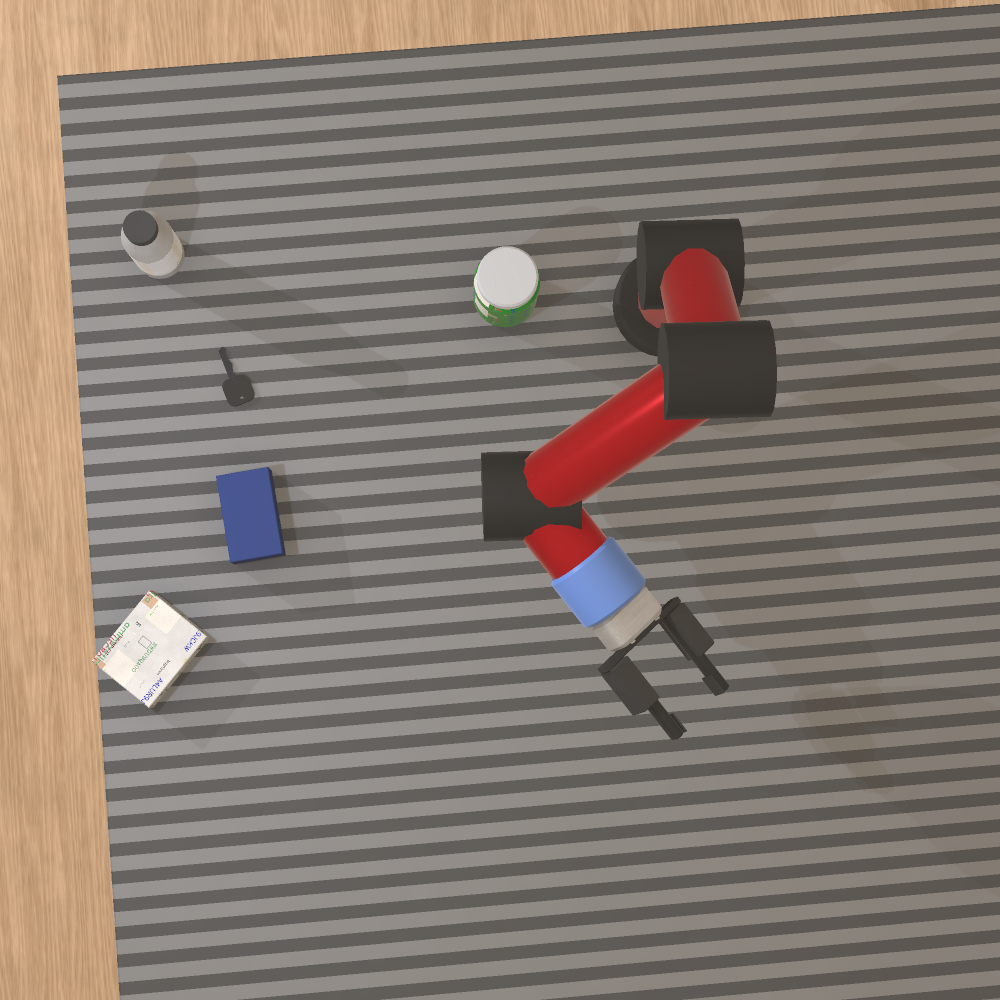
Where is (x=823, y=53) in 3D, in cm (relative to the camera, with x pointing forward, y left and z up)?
(180.1, -31.8, 43.9)

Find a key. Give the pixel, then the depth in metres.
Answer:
(235, 384), 1.756 metres

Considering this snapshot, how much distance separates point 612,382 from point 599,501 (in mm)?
116

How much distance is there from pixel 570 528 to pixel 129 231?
484 mm

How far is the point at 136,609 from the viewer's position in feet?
5.613

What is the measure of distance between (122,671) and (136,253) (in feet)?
1.269

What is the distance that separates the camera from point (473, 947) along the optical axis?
67.69 inches

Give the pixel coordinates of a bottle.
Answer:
(152, 244)

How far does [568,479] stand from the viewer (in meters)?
1.526

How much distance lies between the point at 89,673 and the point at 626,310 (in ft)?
3.355

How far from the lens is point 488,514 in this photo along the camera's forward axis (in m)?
1.552

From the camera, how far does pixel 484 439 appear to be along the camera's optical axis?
1761mm

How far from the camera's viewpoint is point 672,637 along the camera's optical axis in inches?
63.78

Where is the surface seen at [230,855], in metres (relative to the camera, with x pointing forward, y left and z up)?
(1.721, 0.253, -0.334)

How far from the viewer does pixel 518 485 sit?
1550 millimetres

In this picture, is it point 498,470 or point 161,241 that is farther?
point 161,241

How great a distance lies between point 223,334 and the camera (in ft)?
5.785

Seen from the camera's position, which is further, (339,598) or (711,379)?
(339,598)

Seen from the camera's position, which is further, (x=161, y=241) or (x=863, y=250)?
(x=863, y=250)
